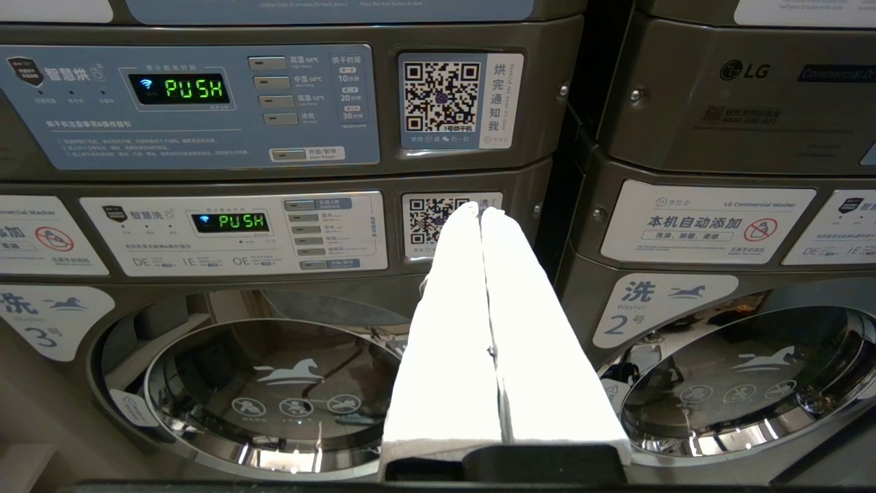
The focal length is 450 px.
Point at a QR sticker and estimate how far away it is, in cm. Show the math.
Position in the image: (442, 83)
Edge pixels: (404, 96), (478, 96)
Size in pixels = 478 - 404 = 74 px
True size ≈ 6.2 cm
Depth = focal length × true size / size in pixels = 450 × 6.2 / 74 = 37.7 cm
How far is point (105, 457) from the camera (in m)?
0.816
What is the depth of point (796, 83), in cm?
36.9
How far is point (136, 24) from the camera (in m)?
0.313
